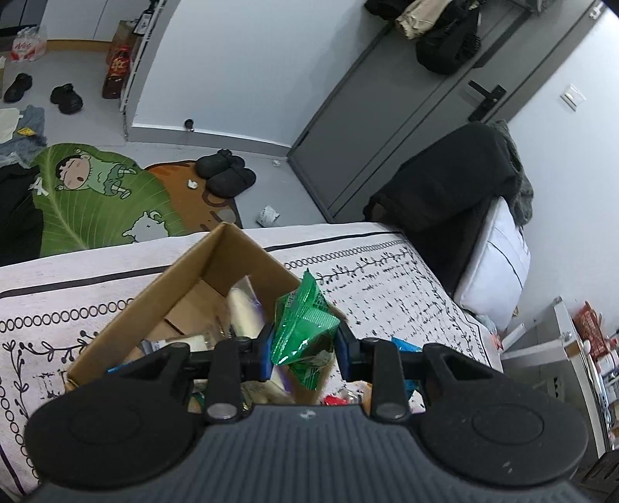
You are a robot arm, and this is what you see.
**Question:** Are the camera and the surface at <153, 249> more than 12 cm apart? (yes/no)
**Answer:** Yes.

**Question:** Are the camera and the surface at <98, 106> separated by more than 60 cm? (yes/no)
**Answer:** Yes.

**Question:** Estimate the distance between the camera and the surface at <484, 217>. Use centimeters.
**Answer:** Depth: 56.5 cm.

**Question:** Please tell me the depth of the surface at <282, 181> as seen from the camera. Use centimeters.
**Answer:** The camera is 142.4 cm from the surface at <282, 181>.

**Question:** How far away does the surface at <82, 237> sit from the point where this was shot, in centimeters?
**Answer:** 64.3 cm.

**Question:** Ranking the surface at <314, 139> and the surface at <251, 349> by distance from the camera, which comes out farther?
**Answer:** Probably the surface at <314, 139>.

